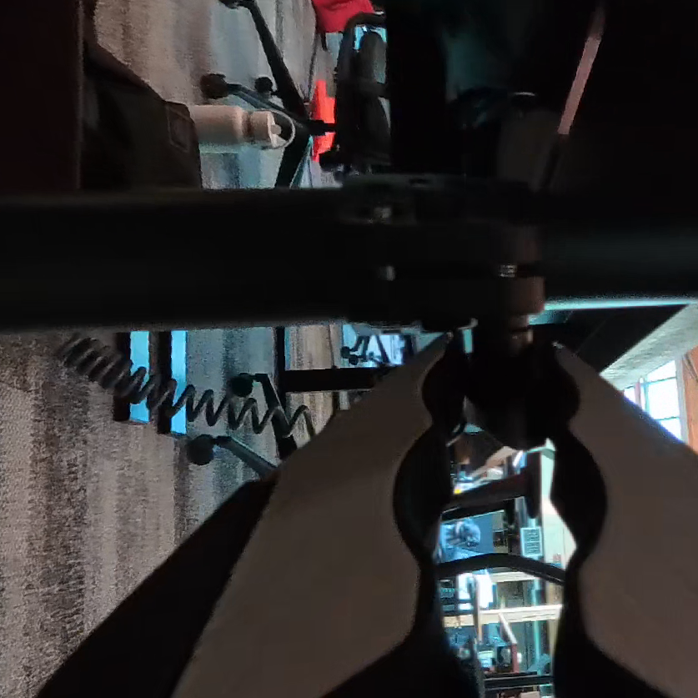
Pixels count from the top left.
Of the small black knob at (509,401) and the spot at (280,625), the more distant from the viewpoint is the small black knob at (509,401).
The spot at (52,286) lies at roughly 14cm from the camera.
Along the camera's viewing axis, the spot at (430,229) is 12cm out.
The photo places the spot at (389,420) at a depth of 11cm.
